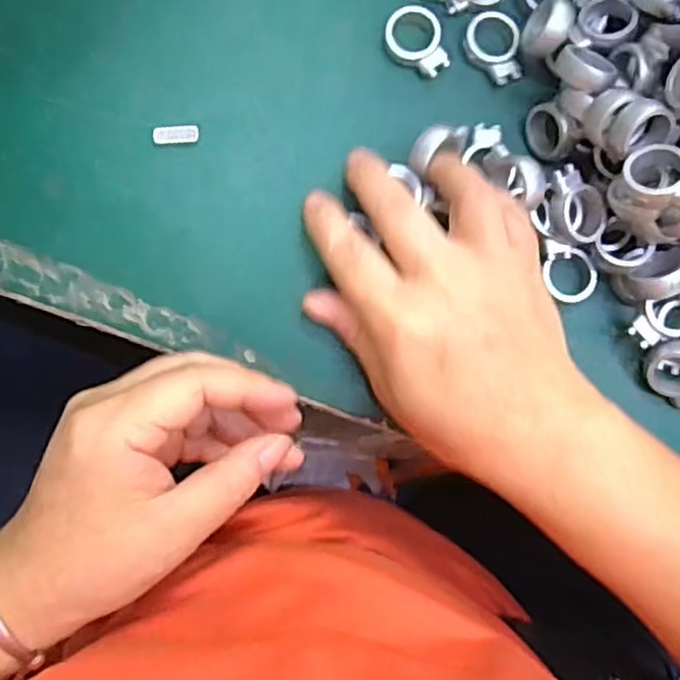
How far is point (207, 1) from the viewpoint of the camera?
1.004 feet

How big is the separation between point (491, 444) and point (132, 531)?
0.436ft

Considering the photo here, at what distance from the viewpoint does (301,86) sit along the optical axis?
1.020ft

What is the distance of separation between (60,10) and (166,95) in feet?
0.209

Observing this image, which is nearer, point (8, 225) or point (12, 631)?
point (12, 631)

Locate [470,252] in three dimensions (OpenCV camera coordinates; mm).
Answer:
(51, -35, 266)

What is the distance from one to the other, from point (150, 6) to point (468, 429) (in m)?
0.236

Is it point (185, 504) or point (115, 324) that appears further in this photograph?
point (115, 324)

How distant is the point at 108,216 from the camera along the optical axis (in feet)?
1.002

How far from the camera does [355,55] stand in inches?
12.28

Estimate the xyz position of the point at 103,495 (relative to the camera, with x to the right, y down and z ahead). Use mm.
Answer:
(-81, 52, 244)

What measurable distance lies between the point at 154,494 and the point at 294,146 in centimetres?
16.1

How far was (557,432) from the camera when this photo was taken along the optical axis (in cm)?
26.3

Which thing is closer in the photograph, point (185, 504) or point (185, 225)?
point (185, 504)

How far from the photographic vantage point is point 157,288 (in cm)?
30.6

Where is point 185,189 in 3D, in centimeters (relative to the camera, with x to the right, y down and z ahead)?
(-7.0, -6.9, 30.8)

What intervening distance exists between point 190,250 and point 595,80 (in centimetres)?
19.2

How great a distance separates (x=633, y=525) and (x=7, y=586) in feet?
0.726

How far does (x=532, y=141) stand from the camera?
0.316m

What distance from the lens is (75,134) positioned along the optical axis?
302 mm

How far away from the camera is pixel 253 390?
0.271m
